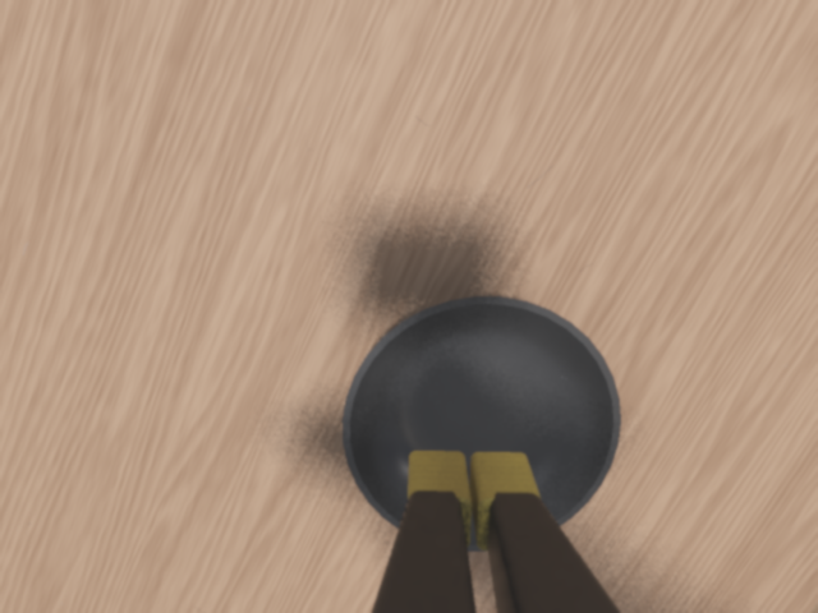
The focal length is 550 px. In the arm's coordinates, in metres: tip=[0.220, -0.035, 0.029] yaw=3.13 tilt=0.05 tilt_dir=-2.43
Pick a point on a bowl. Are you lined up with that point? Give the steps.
Bowl: at (483, 401)
Where the gripper would land: (433, 320)
Offset right in the picture ≈ 0.023 m
Offset up in the picture ≈ -0.041 m
Picture right, in the arm's axes = (cos(yaw), sin(yaw)) = (cos(3.13), sin(3.13)) = (-1.000, 0.012)
Picture up, in the arm's axes = (-sin(yaw), cos(yaw)) = (-0.012, -1.000)
Move = offset right × picture right + offset up × picture up = 0.023 × (-1.000, 0.012) + (-0.041) × (-0.012, -1.000) = (-0.023, 0.041) m
Target = tip + move = (0.220, -0.035) + (-0.023, 0.041) = (0.197, 0.006) m
Distance to move = √((-0.023)² + 0.041²) = 0.047 m
Lined up (within 0.02 m)? 0.047 ≥ 0.02, so no
